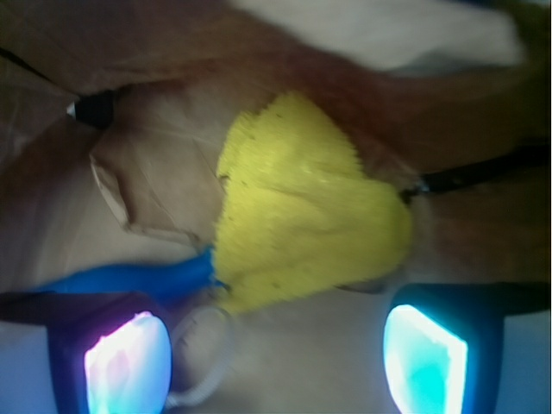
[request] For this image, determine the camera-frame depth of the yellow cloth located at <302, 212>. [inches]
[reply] roughly 4.0 in
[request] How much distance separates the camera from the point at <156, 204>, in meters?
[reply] roughly 0.127 m
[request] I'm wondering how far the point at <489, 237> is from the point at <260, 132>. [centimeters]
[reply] roughly 9.5 cm
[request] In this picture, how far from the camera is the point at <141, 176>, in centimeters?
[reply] roughly 13.0 cm
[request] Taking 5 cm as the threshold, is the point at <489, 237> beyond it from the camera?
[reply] yes
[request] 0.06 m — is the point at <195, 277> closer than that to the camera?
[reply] no
